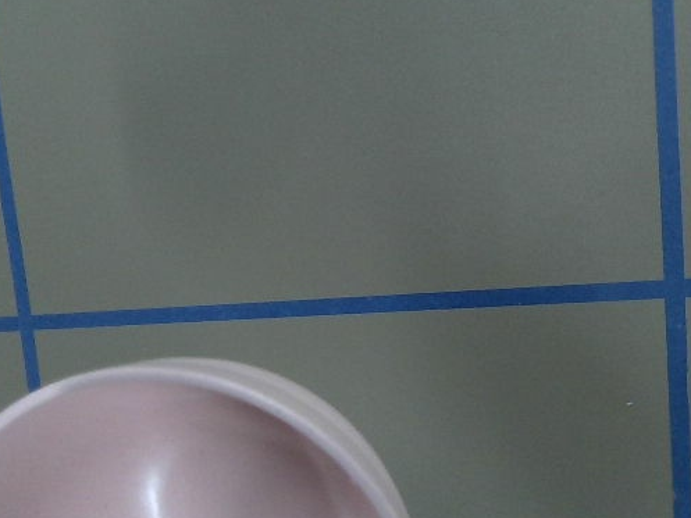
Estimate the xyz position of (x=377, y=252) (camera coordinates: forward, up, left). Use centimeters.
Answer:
(36.3, 0.4, -1.8)

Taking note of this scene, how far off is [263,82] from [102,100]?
102 mm

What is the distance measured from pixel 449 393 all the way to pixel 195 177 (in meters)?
0.195

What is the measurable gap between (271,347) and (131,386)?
0.201 meters

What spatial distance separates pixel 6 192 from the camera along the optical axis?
0.410 metres

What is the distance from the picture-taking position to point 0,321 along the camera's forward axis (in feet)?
1.384

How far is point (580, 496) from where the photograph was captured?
0.353m

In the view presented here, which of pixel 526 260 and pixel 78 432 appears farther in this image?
pixel 526 260

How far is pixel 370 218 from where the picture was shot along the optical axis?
1.186 feet

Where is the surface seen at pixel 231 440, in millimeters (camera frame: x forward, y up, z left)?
(200, -56, 35)

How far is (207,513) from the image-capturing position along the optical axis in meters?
0.202

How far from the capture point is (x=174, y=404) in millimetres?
191

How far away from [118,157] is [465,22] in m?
0.217

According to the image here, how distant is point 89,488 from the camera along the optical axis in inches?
7.53

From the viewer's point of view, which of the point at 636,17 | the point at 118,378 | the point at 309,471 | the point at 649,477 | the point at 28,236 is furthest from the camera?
the point at 28,236

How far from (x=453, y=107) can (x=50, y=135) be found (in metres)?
0.246

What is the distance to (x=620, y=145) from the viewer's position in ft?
1.076

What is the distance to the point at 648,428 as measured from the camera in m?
0.340

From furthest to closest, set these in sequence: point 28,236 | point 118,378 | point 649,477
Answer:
point 28,236, point 649,477, point 118,378

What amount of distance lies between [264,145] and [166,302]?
11.4 centimetres

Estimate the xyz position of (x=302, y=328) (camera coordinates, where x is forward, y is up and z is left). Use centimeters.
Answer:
(37.8, -4.1, 2.5)

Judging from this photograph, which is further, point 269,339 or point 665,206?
point 269,339
